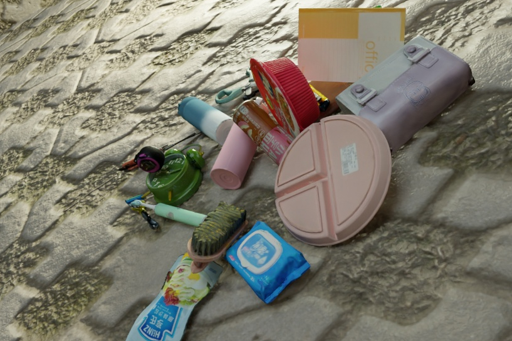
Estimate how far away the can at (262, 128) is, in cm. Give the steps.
Edge pixels: (239, 105), (284, 153)
Actual span across the view ~ 12.5 cm
Span in the image = sqrt((284 - 239)**2 + (153 - 105)**2) = 66 px
Focal length ~ 580 px
Distance from the camera = focal length * actual span / span in the image = 580 * 12.5 / 66 = 109.8 cm
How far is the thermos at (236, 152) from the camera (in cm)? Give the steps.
Edge pixels: (244, 131), (219, 186)
Actual span across the view ~ 12.2 cm
Span in the image = sqrt((244 - 219)**2 + (186 - 131)**2) = 60 px
Distance from the camera = focal length * actual span / span in the image = 580 * 12.2 / 60 = 117.9 cm
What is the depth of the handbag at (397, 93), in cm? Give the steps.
Edge pixels: (336, 100), (474, 80)
Actual span across the view ~ 24.4 cm
Span in the image = sqrt((474 - 336)**2 + (100 - 80)**2) = 139 px
Distance from the camera = focal length * actual span / span in the image = 580 * 24.4 / 139 = 101.8 cm
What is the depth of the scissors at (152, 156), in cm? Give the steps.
Edge pixels: (118, 170), (198, 133)
Actual span across the view ~ 20.1 cm
Span in the image = sqrt((198 - 118)**2 + (170 - 133)**2) = 88 px
Distance from the camera = focal length * actual span / span in the image = 580 * 20.1 / 88 = 132.5 cm
